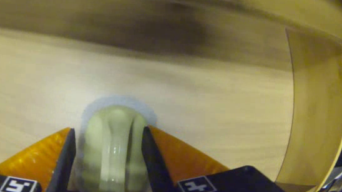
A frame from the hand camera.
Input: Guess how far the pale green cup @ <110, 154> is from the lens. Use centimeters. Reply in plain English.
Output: 13.8 centimeters from the camera.
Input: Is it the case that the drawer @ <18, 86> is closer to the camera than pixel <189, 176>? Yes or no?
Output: no
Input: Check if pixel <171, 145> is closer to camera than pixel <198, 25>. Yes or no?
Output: yes
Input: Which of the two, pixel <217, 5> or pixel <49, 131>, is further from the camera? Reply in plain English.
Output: Pixel <49, 131> is the farther one.
